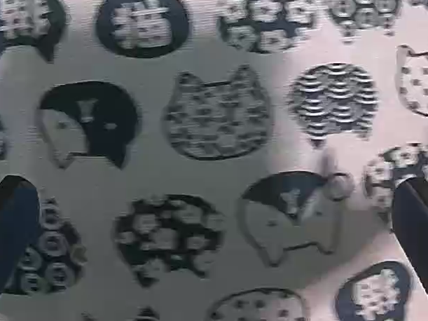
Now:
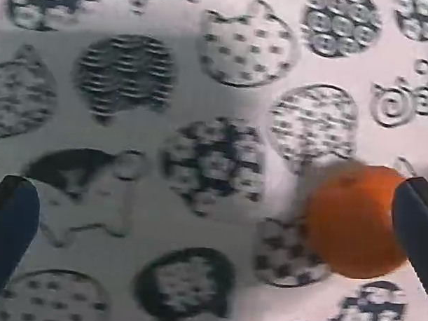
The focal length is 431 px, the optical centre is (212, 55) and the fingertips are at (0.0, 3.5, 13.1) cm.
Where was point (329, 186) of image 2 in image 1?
out of view
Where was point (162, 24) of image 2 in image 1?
[367, 54]
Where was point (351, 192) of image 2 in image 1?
out of view
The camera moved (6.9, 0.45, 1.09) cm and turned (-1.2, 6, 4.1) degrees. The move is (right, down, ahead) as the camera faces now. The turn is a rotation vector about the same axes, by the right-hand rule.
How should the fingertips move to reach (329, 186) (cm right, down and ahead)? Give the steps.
In image 1: out of view, so can't triangulate
Depth by eye: about 14.9 cm
Right of the camera: about 4.3 cm
Down from the camera: about 4.8 cm
Offset = (right, down, depth) - fingertips = (4.3, 4.8, 14.9) - (0.0, 3.5, 13.1) = (4.3, 1.3, 1.8) cm
Between the fingers? maybe
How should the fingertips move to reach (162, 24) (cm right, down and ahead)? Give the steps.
In image 1: (367, 54)
Lens distortion: small
Without the rotation = (367, 54) rotated by (1.2, -6, -4.1) degrees = (317, 36)
Disparity in x = 317 - 162 = 155 px
Pixels from centre = 317 - 212 = 105 px
Depth = (focal length * move right - pixels from centre * move ahead) / disparity = (431 * 6.9 - 105 * 1.09) / 155 = (2973.9 - 114.45) / 155 = 2859.45 / 155 = 18.4 cm
Right of the camera = (x - centre x) * depth / focal length = (162 - 212) * 18.4 / 431 = -2.1 cm
Down from the camera = (y - centre y) * depth / focal length = (24 - 55) * 18.4 / 431 = -1.3 cm
Offset = (right, down, depth) - fingertips = (-2.1, -1.3, 18.4) - (0.0, 3.5, 13.1) = (-2.1, -4.8, 5.3) cm
Between the fingers? no
